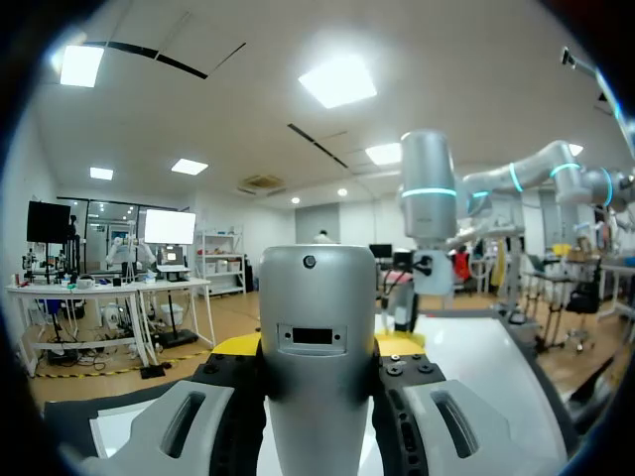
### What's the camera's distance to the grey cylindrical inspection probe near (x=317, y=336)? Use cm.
~7.3 centimeters

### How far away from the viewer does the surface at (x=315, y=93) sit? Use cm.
~167.7 centimeters

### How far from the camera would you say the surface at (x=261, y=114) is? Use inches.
~81.8 inches

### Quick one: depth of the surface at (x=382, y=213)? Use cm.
~538.0 centimeters

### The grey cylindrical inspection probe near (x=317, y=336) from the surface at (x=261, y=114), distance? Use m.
~2.660 meters

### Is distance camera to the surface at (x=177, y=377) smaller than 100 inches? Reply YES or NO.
YES

